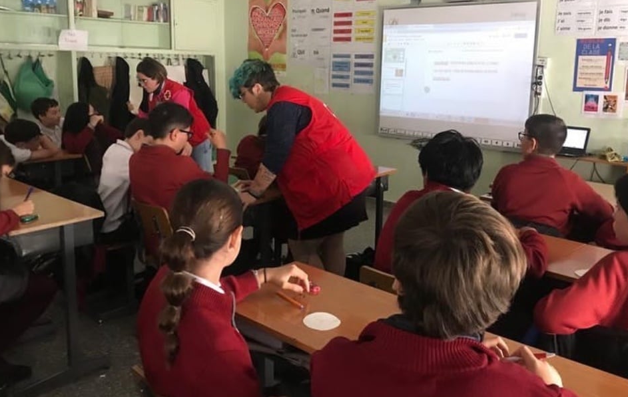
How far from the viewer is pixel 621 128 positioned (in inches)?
174

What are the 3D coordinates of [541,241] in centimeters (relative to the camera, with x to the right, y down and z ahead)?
(81, 15, 224)

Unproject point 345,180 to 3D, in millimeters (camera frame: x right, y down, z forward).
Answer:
(156, -89, 3157)

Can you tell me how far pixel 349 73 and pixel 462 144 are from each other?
3987 millimetres

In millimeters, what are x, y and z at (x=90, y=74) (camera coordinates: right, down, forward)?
(-2123, -1185, 6137)

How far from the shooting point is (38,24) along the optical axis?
5.93m

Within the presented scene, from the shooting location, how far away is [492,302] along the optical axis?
978 mm

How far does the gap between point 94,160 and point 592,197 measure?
3585mm

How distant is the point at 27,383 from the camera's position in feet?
9.06

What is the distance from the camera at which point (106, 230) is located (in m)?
3.43

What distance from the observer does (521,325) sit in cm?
244

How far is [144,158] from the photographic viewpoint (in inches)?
121

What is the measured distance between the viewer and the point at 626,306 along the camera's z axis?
65.2 inches

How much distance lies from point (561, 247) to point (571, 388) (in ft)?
3.81

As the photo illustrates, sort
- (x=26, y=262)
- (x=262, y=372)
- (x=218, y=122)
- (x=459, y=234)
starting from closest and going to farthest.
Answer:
(x=459, y=234) → (x=262, y=372) → (x=26, y=262) → (x=218, y=122)

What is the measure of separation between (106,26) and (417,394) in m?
6.27

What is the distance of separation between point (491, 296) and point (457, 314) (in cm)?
6

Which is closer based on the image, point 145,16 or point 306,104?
point 306,104

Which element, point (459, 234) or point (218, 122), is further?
point (218, 122)

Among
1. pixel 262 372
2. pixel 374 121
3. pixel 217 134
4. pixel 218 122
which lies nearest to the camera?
pixel 262 372

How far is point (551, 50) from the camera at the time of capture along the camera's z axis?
15.4 ft

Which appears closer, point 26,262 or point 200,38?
point 26,262

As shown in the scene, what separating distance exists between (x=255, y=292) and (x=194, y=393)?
2.00 ft
